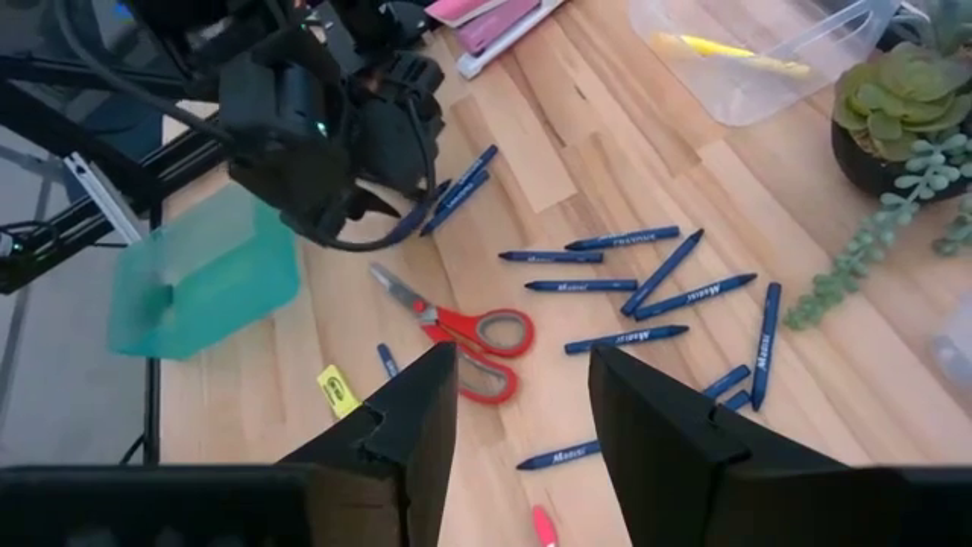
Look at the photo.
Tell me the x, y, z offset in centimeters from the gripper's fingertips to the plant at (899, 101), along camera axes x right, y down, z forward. (23.2, -12.0, 17.2)
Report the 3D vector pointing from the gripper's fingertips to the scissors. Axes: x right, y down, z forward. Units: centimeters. (-3.8, 2.2, 30.0)
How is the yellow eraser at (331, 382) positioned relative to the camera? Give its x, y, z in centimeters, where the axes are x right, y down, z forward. (-13.0, 9.1, 42.8)
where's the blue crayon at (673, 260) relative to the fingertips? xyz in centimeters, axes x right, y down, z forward (13.3, -3.1, 25.5)
